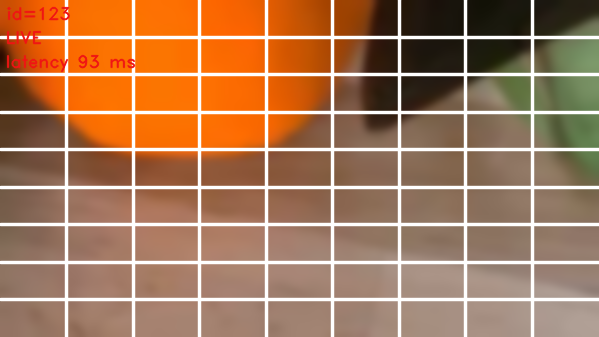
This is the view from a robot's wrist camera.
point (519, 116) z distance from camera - 14.4cm
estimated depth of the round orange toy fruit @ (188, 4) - 9.8cm
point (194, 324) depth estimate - 10.9cm
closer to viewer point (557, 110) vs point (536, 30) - point (536, 30)
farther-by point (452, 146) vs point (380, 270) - 2.1cm
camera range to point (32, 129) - 14.2cm
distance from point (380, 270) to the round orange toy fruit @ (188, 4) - 6.0cm
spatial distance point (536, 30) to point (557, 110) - 6.9cm
